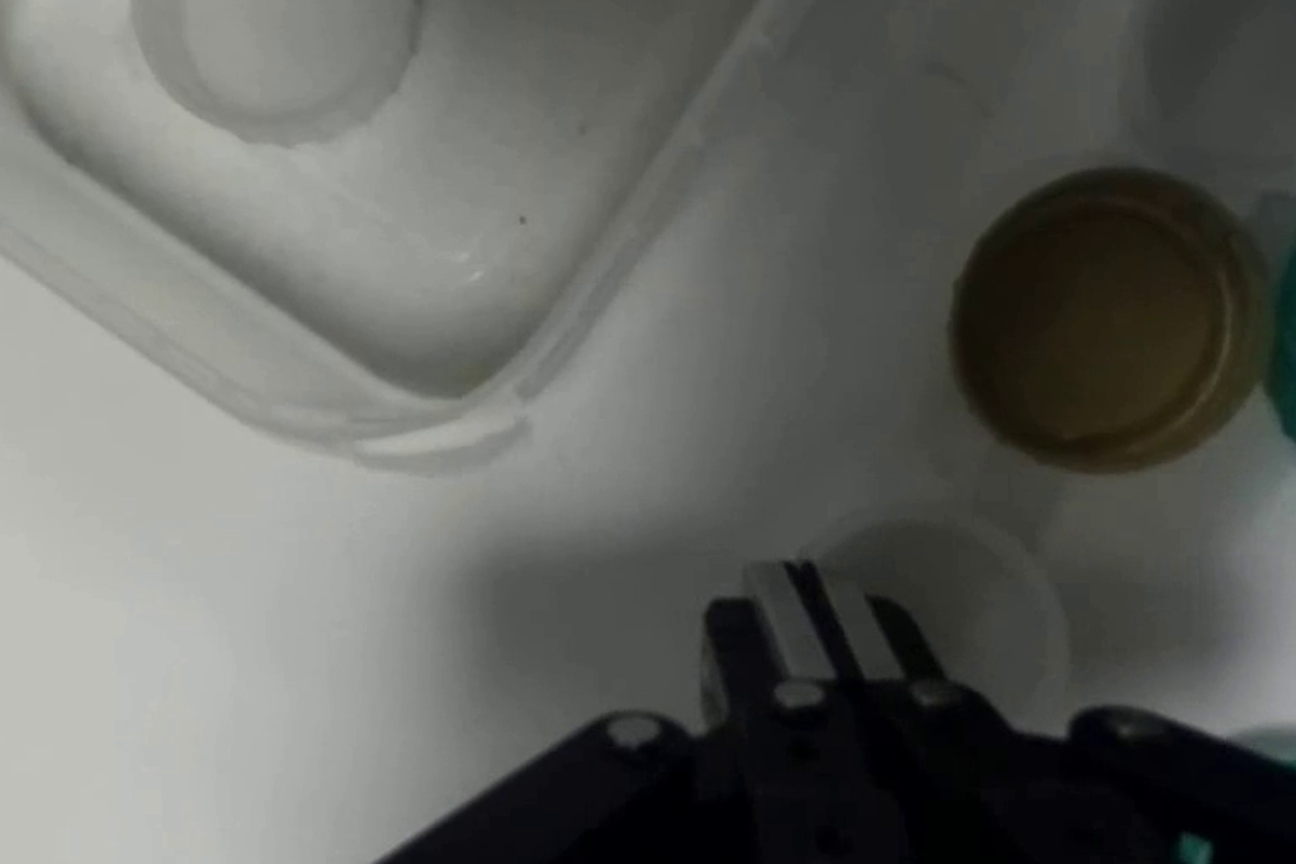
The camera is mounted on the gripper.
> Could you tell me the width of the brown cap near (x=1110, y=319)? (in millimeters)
About 41 mm across.
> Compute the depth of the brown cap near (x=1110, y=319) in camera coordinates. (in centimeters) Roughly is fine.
Depth: 16 cm.
